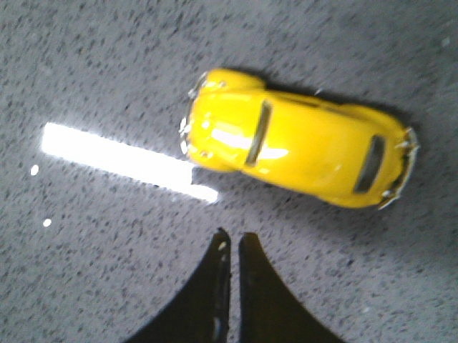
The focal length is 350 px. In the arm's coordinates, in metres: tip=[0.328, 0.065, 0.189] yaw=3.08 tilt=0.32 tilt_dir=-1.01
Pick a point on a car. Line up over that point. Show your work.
Car: pixel (344, 153)
Going straight down, the gripper lands at: (260, 205)
Gap right in the picture: about 0.041 m
Gap up in the picture: about 0.031 m
Picture right, in the arm's axes = (cos(yaw), sin(yaw)) = (cos(3.08), sin(3.08)) = (-0.998, 0.062)
Picture up, in the arm's axes = (-sin(yaw), cos(yaw)) = (-0.062, -0.998)
Move = gap right * picture right + gap up * picture up = 0.041 * (-0.998, 0.062) + 0.031 * (-0.062, -0.998) = (-0.043, -0.028) m
New position = tip + move = (0.328, 0.065) + (-0.043, -0.028) = (0.285, 0.037) m
Length of the move = sqrt((-0.043)^2 + (-0.028)^2) = 0.051 m
Lined up already (within 0.02 m)? 0.051 >= 0.02, so no
